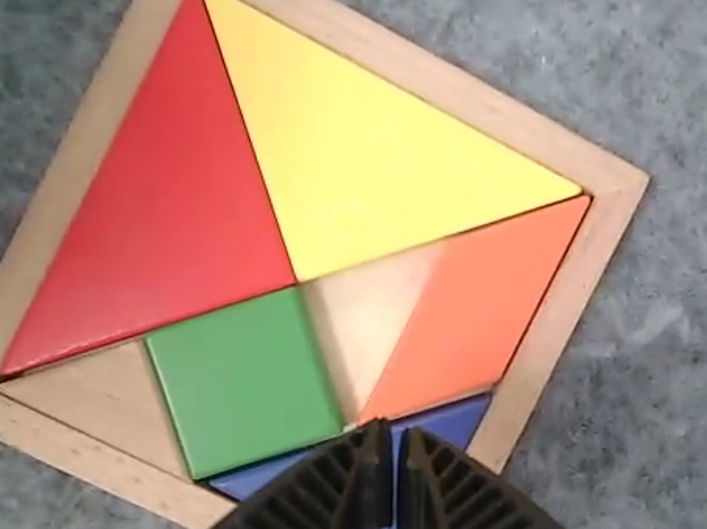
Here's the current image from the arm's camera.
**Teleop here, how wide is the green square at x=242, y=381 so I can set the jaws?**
roughly 3.6cm

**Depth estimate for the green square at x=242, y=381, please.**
roughly 16.7cm

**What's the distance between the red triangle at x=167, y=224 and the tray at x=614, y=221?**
roughly 10.7cm

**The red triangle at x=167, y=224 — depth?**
roughly 16.6cm

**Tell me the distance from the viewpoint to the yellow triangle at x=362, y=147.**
roughly 16.5cm

